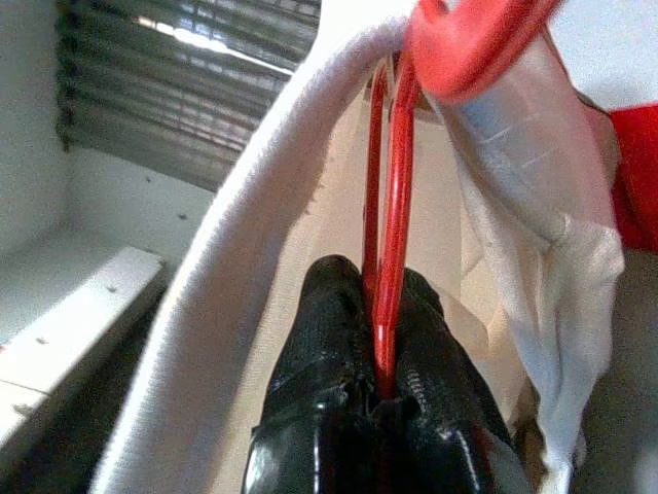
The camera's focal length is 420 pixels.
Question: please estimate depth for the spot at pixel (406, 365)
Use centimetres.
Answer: Around 6.1cm.

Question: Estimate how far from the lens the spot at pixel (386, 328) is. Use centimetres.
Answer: 6.4cm or so.

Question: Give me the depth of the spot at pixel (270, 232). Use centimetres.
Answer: 7.4cm from the camera.

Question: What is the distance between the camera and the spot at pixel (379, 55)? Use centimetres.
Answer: Around 6.6cm.

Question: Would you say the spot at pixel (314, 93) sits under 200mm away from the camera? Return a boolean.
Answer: True

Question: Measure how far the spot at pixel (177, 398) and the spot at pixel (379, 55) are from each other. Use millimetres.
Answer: Roughly 68mm.

